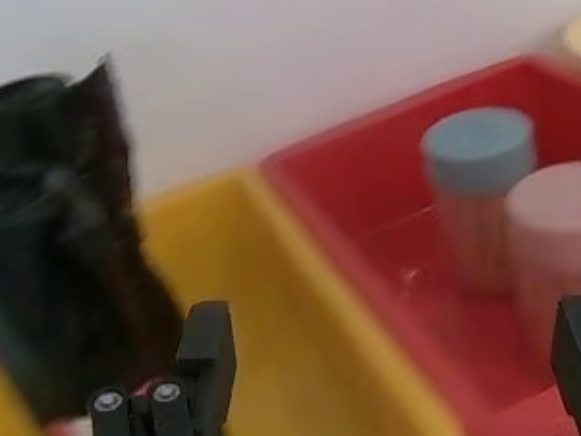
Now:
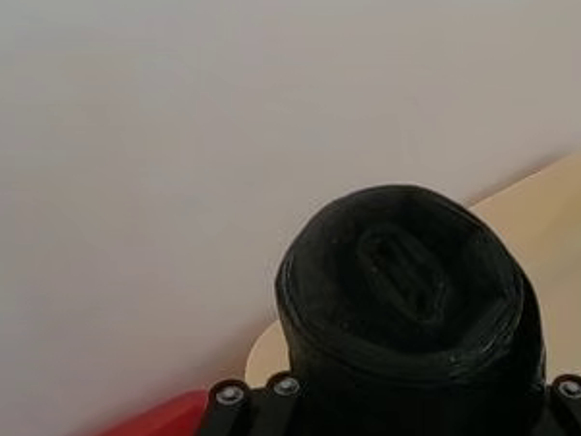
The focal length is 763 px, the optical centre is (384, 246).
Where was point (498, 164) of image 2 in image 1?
out of view
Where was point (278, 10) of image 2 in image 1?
out of view
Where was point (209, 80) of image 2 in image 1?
out of view
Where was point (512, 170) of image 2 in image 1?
out of view
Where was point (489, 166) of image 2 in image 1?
out of view
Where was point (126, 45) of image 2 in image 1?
out of view
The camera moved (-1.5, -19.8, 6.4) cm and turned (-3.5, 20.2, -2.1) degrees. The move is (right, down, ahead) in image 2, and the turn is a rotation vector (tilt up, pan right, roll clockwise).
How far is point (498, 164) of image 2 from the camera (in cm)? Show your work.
Same point in image 1: out of view, so can't triangulate
Estimated depth ~ 52.6 cm
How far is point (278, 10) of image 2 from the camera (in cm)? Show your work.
Same point in image 1: out of view, so can't triangulate
Estimated depth ~ 34.4 cm
